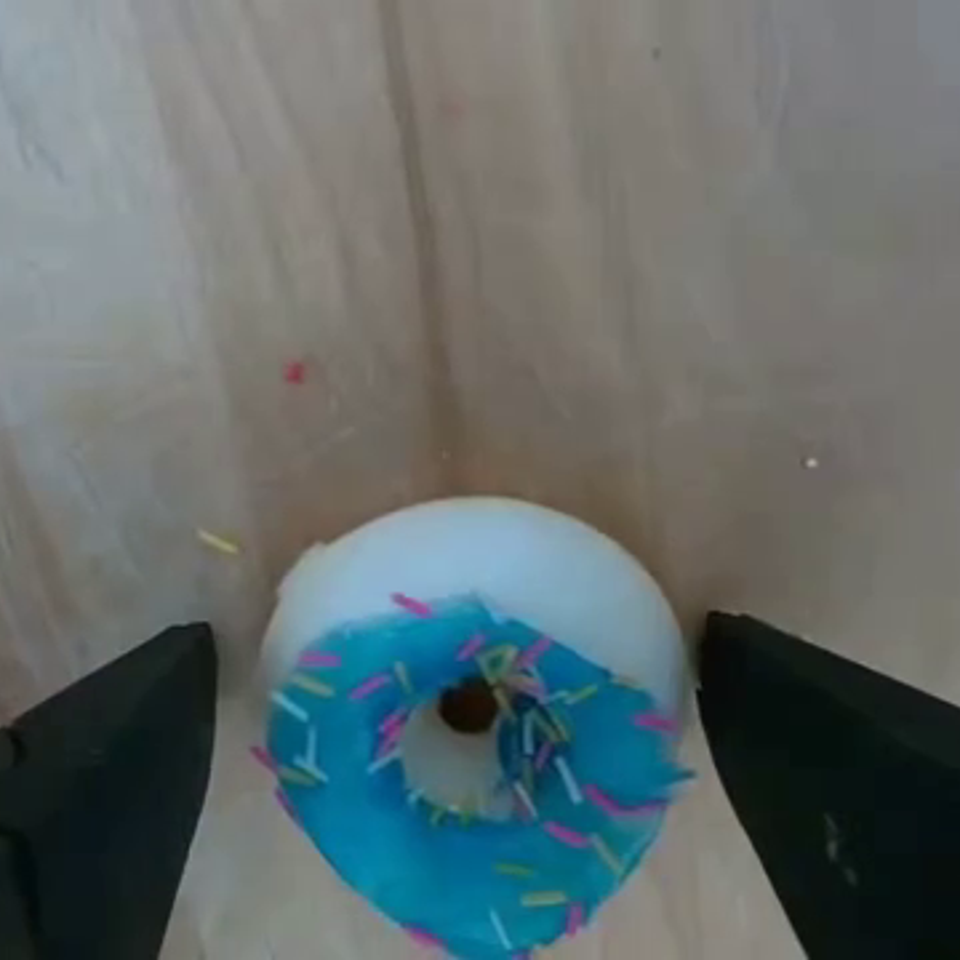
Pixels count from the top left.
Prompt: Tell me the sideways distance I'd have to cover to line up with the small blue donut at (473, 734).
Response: right: 2 mm

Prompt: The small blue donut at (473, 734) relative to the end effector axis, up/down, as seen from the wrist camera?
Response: down: 6 mm

